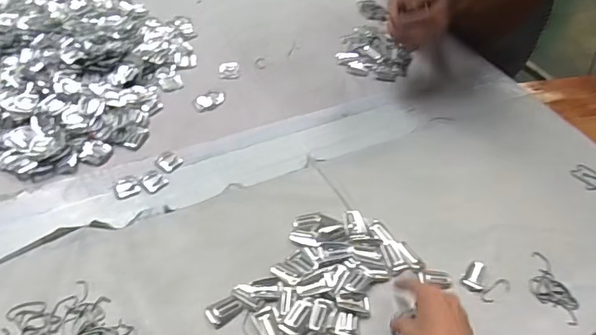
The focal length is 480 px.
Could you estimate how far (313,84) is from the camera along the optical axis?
0.840 metres

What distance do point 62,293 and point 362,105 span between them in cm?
53.1

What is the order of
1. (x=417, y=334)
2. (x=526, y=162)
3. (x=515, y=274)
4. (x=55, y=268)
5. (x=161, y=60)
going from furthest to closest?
(x=161, y=60) > (x=526, y=162) > (x=515, y=274) > (x=55, y=268) > (x=417, y=334)

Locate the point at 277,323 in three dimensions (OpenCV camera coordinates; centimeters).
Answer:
(-2.3, 17.5, 53.4)

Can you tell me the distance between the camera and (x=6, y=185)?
63.5cm

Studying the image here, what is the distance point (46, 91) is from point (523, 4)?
2.719 ft

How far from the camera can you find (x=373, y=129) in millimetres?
788

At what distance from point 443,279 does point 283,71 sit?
45.6 centimetres

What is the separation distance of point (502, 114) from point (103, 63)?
26.58 inches

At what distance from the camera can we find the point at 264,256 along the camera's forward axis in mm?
598

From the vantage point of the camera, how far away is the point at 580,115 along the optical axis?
1115mm

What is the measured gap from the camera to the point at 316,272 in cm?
57.7

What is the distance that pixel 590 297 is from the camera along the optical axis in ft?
1.955

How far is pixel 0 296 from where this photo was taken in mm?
531

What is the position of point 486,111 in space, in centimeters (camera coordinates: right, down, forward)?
(33.1, -9.8, 83.5)

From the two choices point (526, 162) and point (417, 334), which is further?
point (526, 162)

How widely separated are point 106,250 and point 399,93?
55.1cm

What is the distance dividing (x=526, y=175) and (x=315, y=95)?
0.361 m

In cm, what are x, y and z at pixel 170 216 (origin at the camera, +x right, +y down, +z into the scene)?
(-16.8, 6.4, 62.8)

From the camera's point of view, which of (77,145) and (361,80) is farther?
(361,80)

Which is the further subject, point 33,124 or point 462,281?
point 33,124

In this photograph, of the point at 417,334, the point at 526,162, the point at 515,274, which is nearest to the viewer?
the point at 417,334

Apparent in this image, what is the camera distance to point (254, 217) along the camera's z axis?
64.0 centimetres
